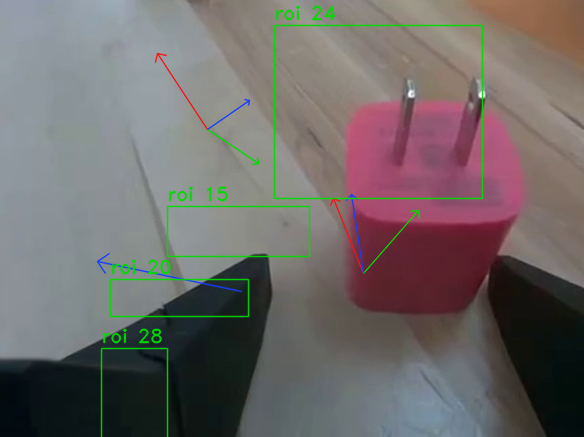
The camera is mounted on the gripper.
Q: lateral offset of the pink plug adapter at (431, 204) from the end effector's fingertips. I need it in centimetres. right 0.6 cm
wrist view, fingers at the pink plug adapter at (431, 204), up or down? up
